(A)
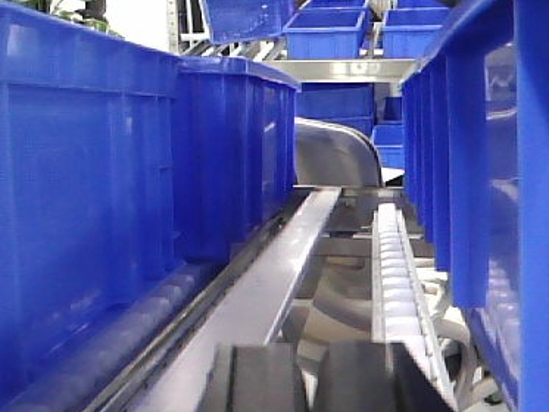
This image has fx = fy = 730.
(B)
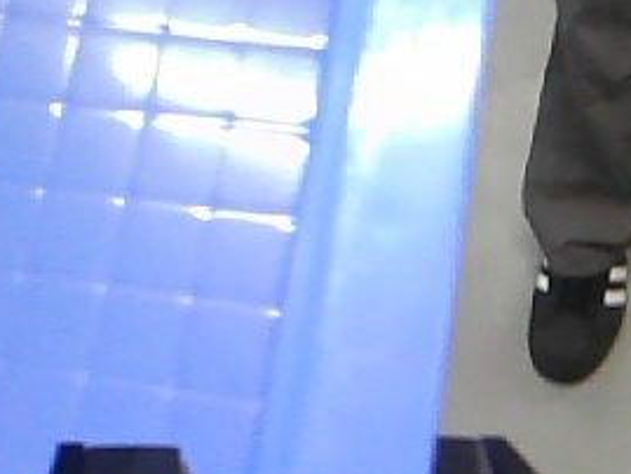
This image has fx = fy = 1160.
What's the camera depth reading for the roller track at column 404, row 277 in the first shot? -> I'd estimate 66.4cm.
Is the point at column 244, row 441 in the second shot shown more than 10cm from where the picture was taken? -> Yes
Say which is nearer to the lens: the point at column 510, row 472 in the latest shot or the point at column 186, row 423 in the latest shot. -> It's the point at column 510, row 472 in the latest shot.
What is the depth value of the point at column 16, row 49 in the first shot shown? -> The depth is 30.2cm.
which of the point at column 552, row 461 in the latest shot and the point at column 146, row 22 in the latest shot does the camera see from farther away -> My answer is the point at column 552, row 461 in the latest shot.
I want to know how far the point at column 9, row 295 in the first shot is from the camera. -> 31.6cm from the camera.
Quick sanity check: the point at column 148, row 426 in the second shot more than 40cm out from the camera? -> No
